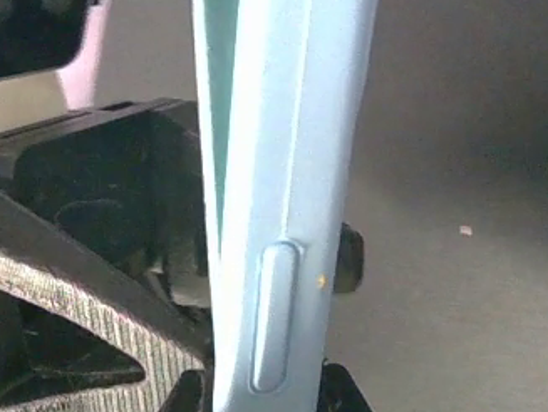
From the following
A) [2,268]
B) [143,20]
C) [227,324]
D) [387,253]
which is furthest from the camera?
[143,20]

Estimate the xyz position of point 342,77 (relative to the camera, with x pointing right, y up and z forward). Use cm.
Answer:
(0.6, 1.2, 6.0)

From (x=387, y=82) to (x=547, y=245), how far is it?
89 mm

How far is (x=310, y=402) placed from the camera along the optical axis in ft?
0.240

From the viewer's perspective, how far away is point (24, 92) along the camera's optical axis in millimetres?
195

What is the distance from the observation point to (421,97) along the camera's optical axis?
23.8 centimetres

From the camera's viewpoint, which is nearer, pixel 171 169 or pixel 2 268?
pixel 2 268

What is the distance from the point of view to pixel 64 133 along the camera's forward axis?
0.177 meters

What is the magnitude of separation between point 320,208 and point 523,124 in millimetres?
157

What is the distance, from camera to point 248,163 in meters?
0.062

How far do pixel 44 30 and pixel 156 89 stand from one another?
28.3 cm

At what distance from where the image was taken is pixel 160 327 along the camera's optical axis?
0.128 metres

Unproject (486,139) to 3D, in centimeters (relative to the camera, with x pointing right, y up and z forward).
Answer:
(6.8, 2.1, 21.4)

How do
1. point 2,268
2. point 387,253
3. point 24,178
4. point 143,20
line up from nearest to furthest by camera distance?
point 2,268 < point 24,178 < point 387,253 < point 143,20

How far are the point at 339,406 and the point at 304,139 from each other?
34 mm

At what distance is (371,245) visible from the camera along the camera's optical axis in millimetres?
263

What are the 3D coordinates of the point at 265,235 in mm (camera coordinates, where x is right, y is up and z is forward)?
(-1, -3, 64)

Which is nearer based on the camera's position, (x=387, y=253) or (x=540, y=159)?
(x=540, y=159)

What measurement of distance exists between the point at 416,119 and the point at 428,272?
55 millimetres

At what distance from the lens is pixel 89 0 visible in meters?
0.174

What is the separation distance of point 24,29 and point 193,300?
97 mm

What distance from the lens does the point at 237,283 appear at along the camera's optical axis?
0.066 meters
